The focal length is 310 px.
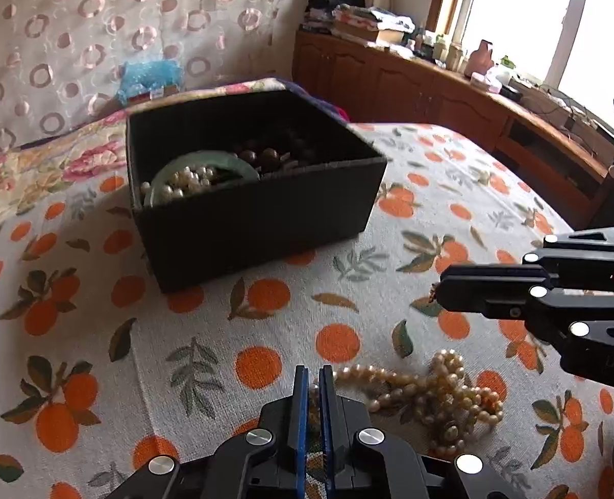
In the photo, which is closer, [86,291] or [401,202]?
[86,291]

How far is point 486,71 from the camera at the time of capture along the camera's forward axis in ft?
3.633

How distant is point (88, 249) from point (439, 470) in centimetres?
21.1

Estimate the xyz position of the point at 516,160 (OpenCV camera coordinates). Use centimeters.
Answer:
(80.9, -38.3, 100.2)

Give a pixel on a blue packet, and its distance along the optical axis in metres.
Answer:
[148,77], 1.449 metres

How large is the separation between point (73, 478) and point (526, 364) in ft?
0.799

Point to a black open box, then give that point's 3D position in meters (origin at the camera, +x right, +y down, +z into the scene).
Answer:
[259,228], at (-0.023, -0.010, 0.150)

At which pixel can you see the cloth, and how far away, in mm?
(58, 307), 133 mm

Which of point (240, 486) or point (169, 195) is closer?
point (240, 486)

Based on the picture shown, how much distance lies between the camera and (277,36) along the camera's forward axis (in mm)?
1725

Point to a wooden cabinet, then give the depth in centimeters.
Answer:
[442, 98], 118.4 centimeters

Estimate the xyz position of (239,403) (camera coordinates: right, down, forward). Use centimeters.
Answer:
(-2.9, 6.3, 11.7)

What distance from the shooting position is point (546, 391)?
0.132 meters

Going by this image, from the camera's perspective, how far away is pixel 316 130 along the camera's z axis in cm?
20.9

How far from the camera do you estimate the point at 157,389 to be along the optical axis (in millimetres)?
115

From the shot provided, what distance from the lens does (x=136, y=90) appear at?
4.634ft

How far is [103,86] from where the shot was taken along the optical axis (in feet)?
4.451

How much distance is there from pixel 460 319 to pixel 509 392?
51 millimetres

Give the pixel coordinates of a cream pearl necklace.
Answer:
(422, 399)

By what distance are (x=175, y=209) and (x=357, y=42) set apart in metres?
1.798

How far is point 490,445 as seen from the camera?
0.110 meters

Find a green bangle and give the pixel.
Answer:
(176, 167)
